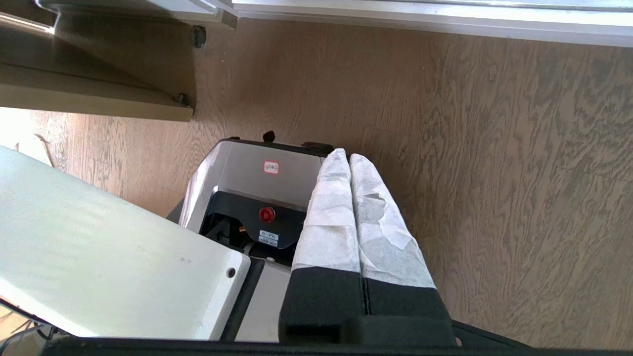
Query: Identify whichever of the surface at (244, 166) and the surface at (187, 207) lies farther from the camera.
Result: The surface at (187, 207).
Query: Quick one: depth of the surface at (103, 295)?
Result: 0.243 m.
Query: in the picture how much farther away the surface at (552, 263) is than the surface at (132, 236)
Result: 0.352 m.
Query: If I'm looking through this camera, how far away is the surface at (610, 86)?
Result: 0.549 m.
Query: Less than 1.5 m between the lens and the surface at (164, 88)?
Result: Yep.
Query: How distant is the surface at (132, 236) from the surface at (187, 207)?
Result: 0.445 m.
